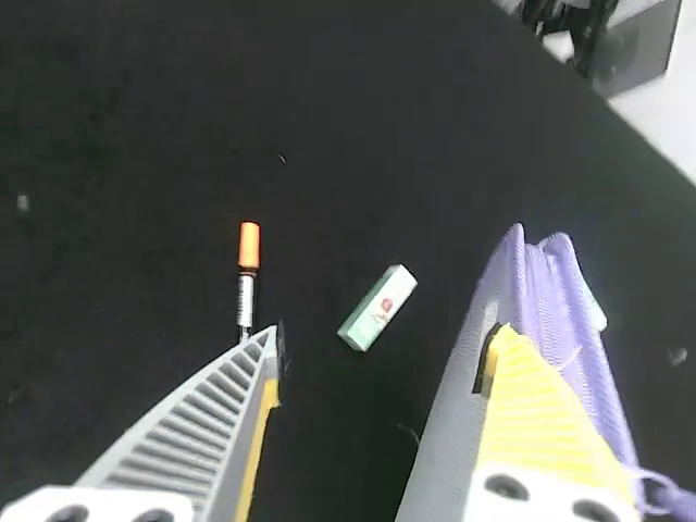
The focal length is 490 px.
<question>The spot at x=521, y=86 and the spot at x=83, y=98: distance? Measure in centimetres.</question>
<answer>About 34.4 cm, straight-line.</answer>
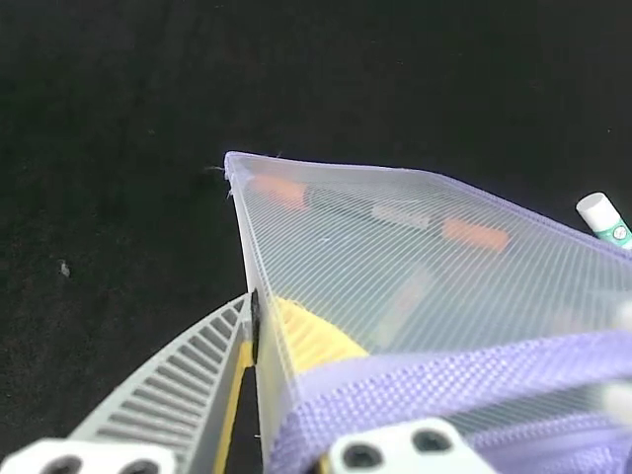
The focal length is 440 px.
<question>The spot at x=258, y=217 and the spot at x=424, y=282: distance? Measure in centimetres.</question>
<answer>About 8.9 cm, straight-line.</answer>
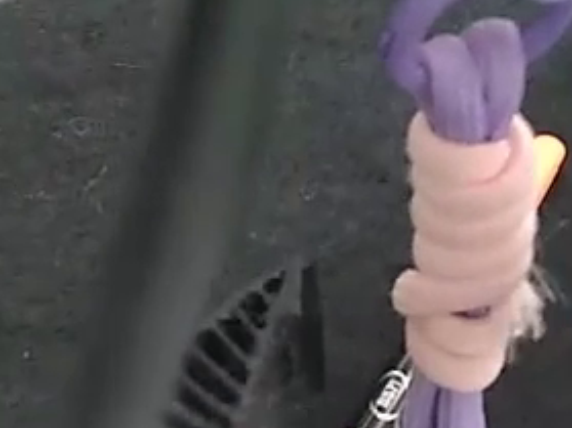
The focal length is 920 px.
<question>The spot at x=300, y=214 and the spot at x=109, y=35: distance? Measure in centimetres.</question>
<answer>About 5.8 cm, straight-line.</answer>
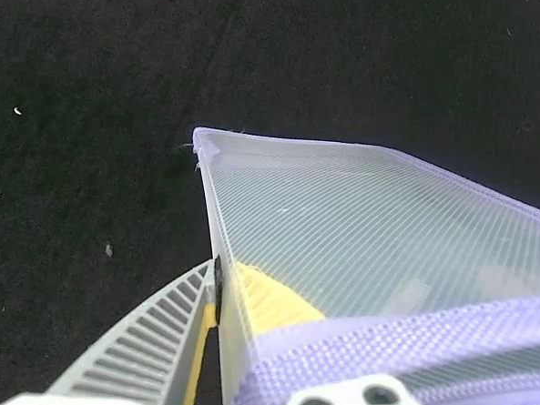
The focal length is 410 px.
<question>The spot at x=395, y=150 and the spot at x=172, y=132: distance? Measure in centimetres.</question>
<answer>About 16.3 cm, straight-line.</answer>
